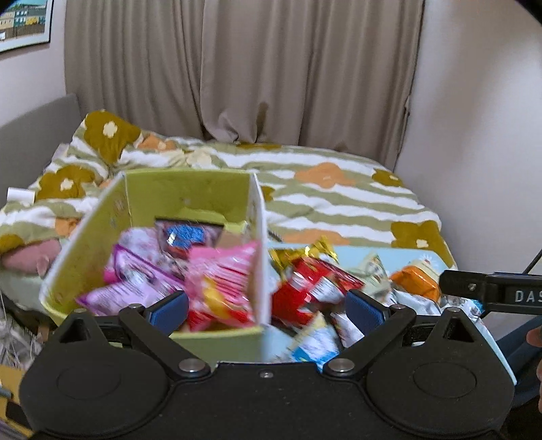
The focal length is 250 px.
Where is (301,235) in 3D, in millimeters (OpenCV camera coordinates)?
(113, 2, 804)

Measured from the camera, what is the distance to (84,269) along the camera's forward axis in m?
0.277

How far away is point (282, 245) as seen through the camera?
48.7 cm

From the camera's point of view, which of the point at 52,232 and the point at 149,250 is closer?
the point at 149,250

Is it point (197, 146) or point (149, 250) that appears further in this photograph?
point (197, 146)

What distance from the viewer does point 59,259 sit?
0.737 ft

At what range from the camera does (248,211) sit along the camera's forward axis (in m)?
0.456

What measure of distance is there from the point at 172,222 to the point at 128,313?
0.314m

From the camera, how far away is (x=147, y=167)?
1031 mm

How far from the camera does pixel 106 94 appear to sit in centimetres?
115.5

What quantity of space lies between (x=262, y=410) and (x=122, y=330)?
2.67 inches

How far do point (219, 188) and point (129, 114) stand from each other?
4.369 feet

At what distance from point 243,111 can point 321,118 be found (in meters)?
0.475

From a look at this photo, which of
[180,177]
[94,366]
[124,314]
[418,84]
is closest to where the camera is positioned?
[94,366]

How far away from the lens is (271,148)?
1.286 metres

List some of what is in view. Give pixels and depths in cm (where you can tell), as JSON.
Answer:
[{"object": "wall", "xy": [474, 118]}, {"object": "red packet", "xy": [305, 288], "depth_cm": 31.4}, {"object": "green cardboard box", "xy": [84, 244], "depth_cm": 28.0}, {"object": "orange packet", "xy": [413, 281], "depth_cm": 37.4}, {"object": "light blue tray", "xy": [406, 257]}]

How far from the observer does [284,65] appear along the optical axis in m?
1.148

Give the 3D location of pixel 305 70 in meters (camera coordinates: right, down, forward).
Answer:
(0.217, -0.921, 1.186)
